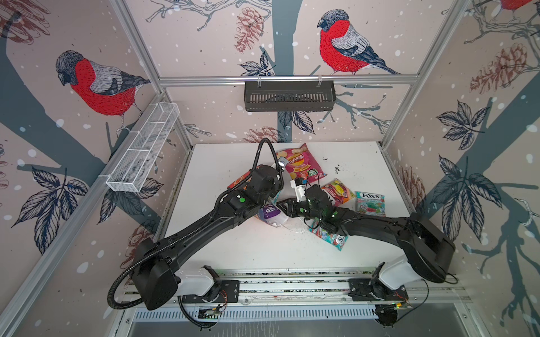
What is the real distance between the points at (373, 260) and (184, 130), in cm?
115.2
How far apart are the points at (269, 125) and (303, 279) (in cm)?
78.5
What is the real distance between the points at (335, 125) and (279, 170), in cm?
68.1
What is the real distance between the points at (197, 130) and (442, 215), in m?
1.260
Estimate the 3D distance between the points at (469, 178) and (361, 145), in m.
0.561
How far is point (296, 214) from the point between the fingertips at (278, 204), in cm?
10.3
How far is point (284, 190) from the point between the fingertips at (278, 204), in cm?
11.2
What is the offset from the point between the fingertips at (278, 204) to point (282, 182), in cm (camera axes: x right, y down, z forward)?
1.2, -9.9, -13.5
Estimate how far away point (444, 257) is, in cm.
44.9
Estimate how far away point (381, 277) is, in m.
0.631
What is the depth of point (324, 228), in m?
0.649
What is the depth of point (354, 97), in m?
1.037
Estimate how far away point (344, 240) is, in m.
0.850
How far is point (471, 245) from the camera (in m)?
0.713
